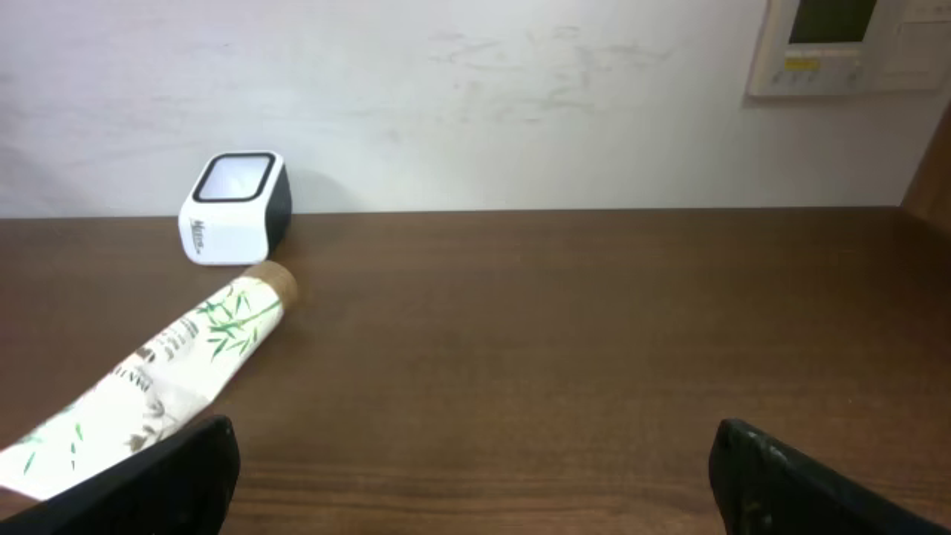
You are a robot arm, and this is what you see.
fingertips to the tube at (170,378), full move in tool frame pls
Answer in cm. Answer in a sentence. The gripper should go 19.0 centimeters left, 11.8 centimeters down and 17.1 centimeters forward.
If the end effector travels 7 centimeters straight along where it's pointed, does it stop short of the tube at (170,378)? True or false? true
